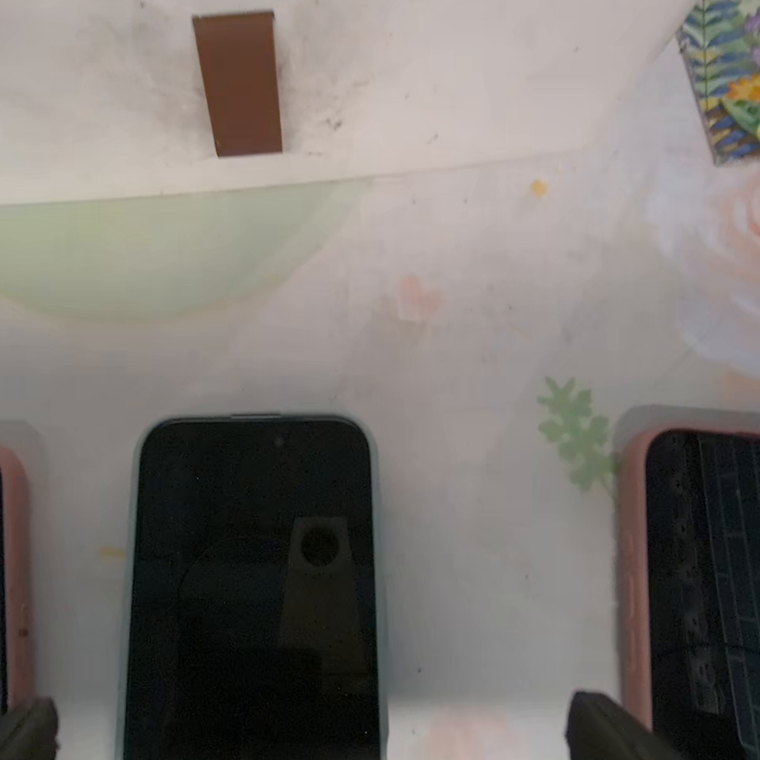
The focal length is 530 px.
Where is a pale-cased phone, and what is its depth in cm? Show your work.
Pixel: (252, 618)
Endpoints: (128, 629), (380, 629)
Span in the image = 380 − 128 = 252 px
Actual span ≈ 7.1 cm
Distance = focal length × actual span / span in the image = 530 × 7.1 / 252 = 14.9 cm
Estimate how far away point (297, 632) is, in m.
0.15
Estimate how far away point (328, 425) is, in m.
0.16
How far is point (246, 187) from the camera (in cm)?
18.8
